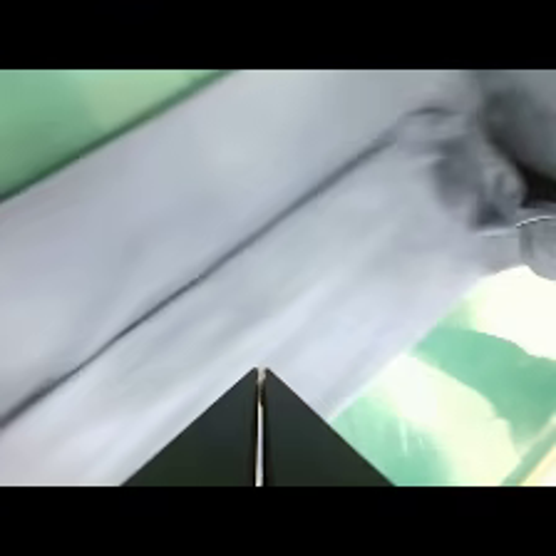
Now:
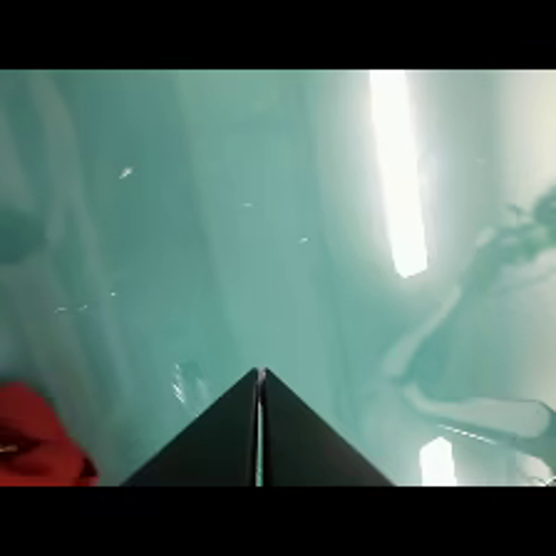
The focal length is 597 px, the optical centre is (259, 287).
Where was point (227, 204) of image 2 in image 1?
out of view
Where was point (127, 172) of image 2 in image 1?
out of view
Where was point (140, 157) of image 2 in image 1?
out of view
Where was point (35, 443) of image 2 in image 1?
out of view
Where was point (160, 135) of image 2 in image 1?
out of view
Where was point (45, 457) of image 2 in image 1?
out of view
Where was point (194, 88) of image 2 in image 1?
out of view
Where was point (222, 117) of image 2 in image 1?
out of view
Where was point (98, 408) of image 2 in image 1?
out of view
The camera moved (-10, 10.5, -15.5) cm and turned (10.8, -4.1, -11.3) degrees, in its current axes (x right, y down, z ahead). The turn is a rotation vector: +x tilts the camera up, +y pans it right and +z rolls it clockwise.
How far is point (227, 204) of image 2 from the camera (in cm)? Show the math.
Match in image 1: out of view, so can't triangulate
Depth by eye ≈ 39.9 cm
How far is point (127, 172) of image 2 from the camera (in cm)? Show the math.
Match in image 1: out of view, so can't triangulate
Depth by eye ≈ 36.4 cm
